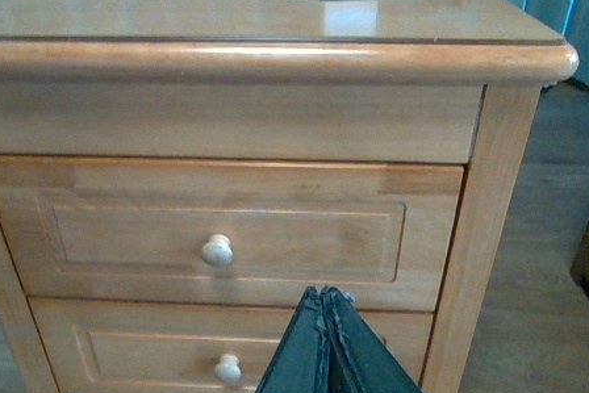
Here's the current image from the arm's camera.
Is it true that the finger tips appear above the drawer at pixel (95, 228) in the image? Nope.
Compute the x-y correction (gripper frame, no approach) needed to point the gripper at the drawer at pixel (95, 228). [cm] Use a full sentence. The gripper should go 15.1 cm to the left and 17.9 cm down.
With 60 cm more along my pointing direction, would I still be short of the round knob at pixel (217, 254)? nope
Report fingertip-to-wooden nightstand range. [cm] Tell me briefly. Estimated at 30.3 cm.
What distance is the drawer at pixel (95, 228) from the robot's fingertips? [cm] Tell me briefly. I'd put it at 36.5 cm.
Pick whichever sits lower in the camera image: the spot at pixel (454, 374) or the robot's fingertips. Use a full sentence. In the camera image, the spot at pixel (454, 374) appears lower than the robot's fingertips.
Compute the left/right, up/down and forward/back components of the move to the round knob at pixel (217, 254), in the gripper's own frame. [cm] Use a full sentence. The gripper should go 4.7 cm to the left, 18.5 cm down and 25.3 cm forward.
